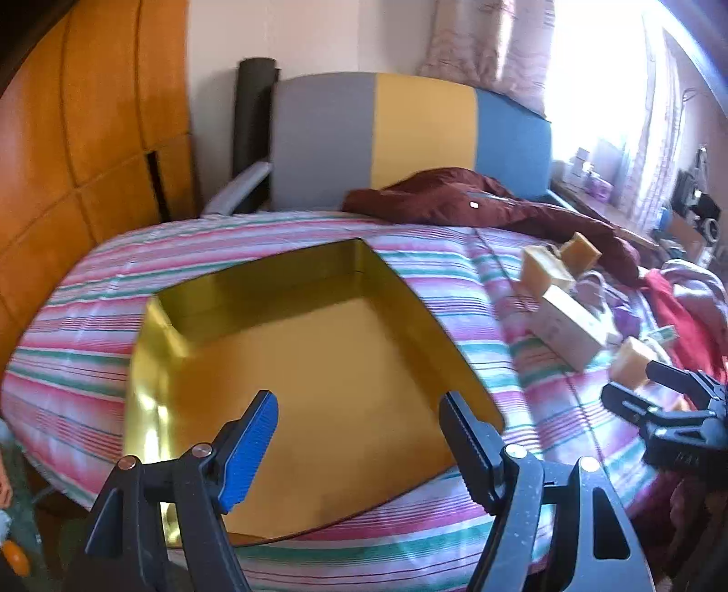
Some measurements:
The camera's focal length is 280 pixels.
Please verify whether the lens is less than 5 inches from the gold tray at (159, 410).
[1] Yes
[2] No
2
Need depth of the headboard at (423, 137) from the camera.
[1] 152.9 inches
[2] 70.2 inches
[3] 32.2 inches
3
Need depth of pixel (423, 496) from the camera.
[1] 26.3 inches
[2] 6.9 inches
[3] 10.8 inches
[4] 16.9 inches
2
